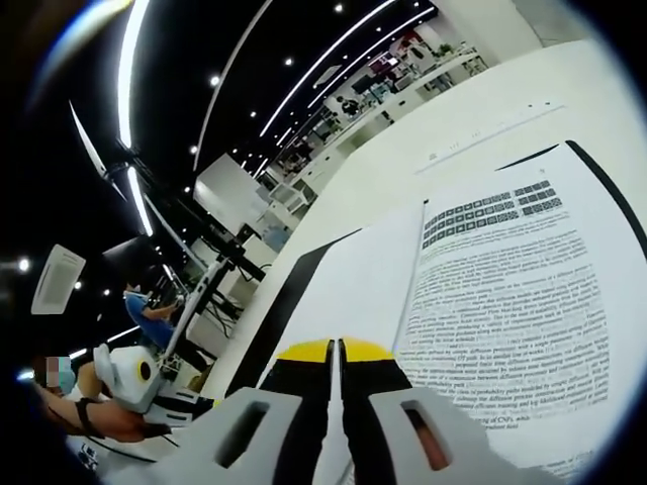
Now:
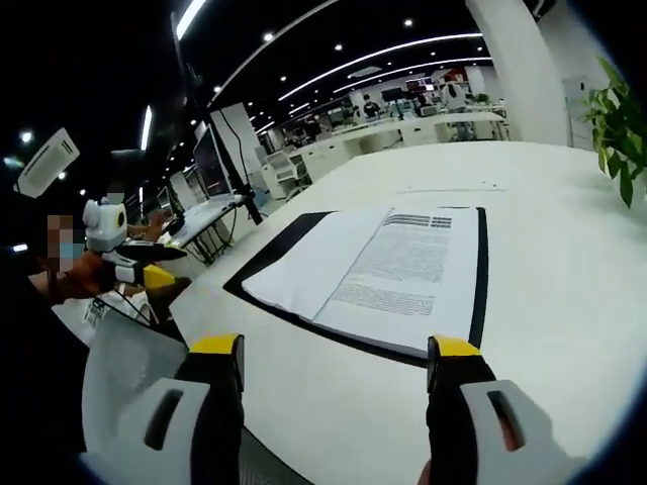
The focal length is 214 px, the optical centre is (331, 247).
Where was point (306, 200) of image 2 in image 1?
[308, 232]
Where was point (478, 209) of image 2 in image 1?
[568, 144]
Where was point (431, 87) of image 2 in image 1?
[394, 60]
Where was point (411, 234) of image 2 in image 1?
[500, 254]
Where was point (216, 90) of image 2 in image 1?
[194, 151]
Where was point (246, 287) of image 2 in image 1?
hidden
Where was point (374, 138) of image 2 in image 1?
[364, 131]
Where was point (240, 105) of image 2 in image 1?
[225, 156]
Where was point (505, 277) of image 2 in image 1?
out of view
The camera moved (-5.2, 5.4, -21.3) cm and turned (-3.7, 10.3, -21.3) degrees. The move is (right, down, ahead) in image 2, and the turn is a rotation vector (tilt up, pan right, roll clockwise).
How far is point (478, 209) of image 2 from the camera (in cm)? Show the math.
In image 1: (568, 144)
Lens distortion: too large to triangulate
Depth ≈ 33.6 cm
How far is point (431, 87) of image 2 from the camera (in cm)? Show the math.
In image 1: (394, 60)
Lens distortion: too large to triangulate
Depth ≈ 346.2 cm
